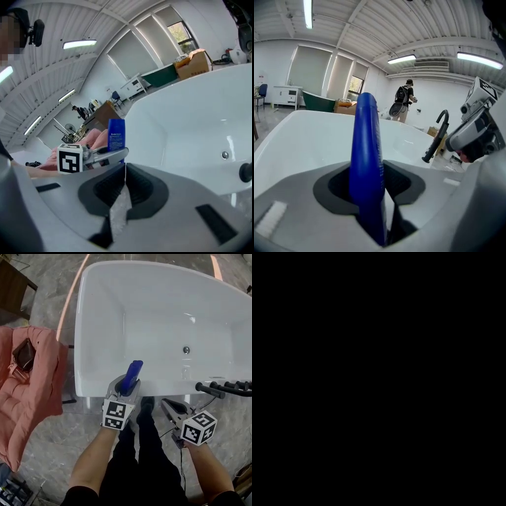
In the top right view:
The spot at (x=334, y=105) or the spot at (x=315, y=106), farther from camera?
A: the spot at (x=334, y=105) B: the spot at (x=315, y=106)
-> A
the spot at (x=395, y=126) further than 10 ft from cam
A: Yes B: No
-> B
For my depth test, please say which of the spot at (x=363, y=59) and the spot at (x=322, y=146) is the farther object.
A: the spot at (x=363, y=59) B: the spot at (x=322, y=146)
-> A
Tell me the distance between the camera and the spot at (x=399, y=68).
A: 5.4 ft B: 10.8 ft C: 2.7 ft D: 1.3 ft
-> B
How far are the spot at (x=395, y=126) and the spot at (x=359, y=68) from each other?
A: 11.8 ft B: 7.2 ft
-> A
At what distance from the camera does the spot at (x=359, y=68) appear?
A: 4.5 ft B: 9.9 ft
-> B
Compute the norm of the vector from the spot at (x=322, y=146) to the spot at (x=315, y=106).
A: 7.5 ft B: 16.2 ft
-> A
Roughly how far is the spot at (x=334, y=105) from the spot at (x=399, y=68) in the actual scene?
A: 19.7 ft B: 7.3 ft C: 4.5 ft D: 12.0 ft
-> D
